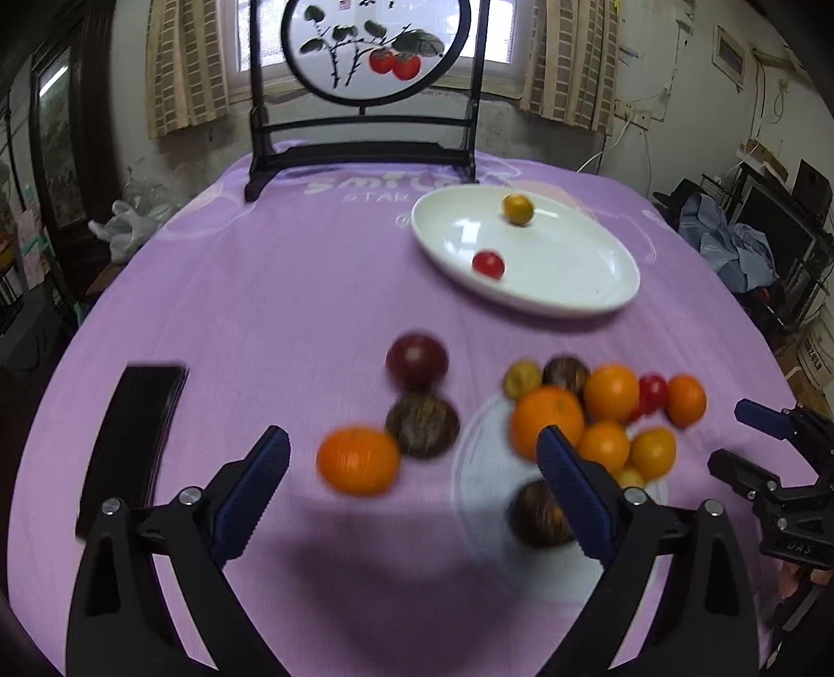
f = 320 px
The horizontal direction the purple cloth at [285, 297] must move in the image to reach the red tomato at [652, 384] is right.
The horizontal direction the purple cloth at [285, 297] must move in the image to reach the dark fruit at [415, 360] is right.
